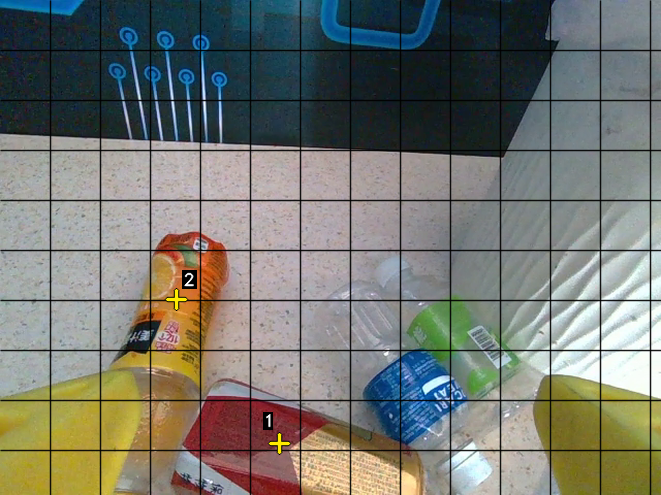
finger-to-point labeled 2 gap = 8.8 in
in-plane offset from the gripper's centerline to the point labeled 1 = left by 1.3 in, down by 5.1 in
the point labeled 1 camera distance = 9.0 in
